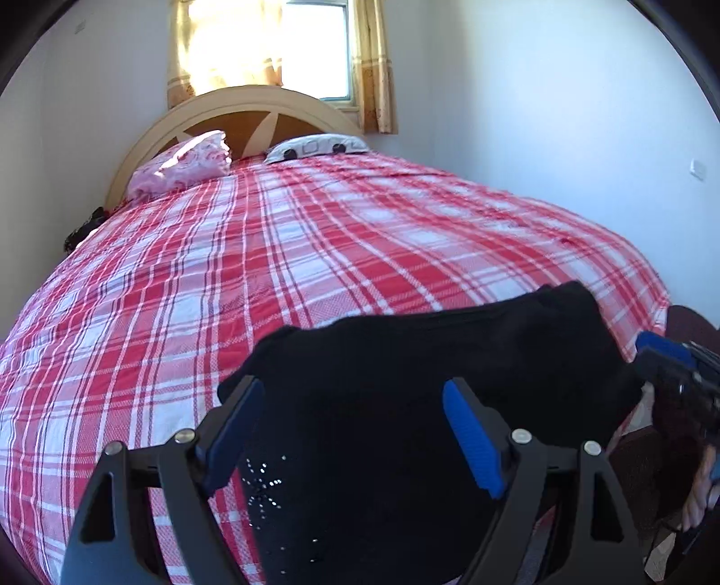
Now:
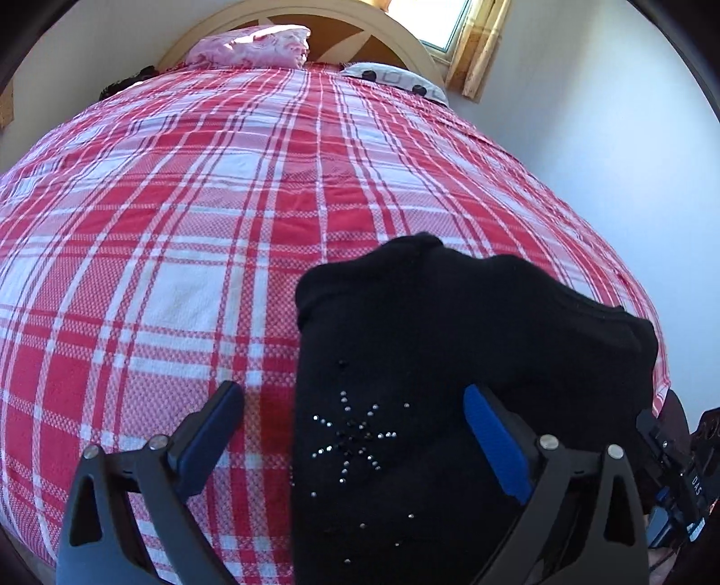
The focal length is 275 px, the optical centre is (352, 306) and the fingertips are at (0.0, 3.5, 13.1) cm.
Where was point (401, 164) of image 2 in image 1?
[313, 253]
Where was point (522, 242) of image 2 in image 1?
[423, 279]
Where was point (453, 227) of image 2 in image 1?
[350, 301]
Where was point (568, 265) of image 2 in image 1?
[483, 272]
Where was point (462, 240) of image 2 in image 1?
[358, 310]
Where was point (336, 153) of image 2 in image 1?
[258, 267]
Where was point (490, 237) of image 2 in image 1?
[385, 294]
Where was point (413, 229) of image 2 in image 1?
[315, 320]
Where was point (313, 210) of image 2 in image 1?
[243, 333]
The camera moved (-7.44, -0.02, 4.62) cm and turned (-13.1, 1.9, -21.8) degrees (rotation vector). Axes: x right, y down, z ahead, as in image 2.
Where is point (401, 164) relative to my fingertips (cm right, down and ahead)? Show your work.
Match in image 1: (313, 253)
Lens distortion: too large to triangulate
Estimated depth ≈ 28.6 cm
Right of the camera ≈ 5.7 cm
Down from the camera ≈ -16.5 cm
Offset = (right, down, depth) - fingertips = (5.7, -16.5, 28.6) - (0.0, 3.5, 13.1) = (5.7, -20.0, 15.5) cm
Would the fingertips close on that exact spot? no
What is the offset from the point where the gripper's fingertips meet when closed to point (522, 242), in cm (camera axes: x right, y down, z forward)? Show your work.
Match in image 1: (423, 279)
Lens distortion: too large to triangulate
Estimated depth ≈ 20.5 cm
Right of the camera ≈ 15.0 cm
Down from the camera ≈ -5.7 cm
Offset = (right, down, depth) - fingertips = (15.0, -5.7, 20.5) - (0.0, 3.5, 13.1) = (15.0, -9.2, 7.4) cm
Would the fingertips close on that exact spot? no
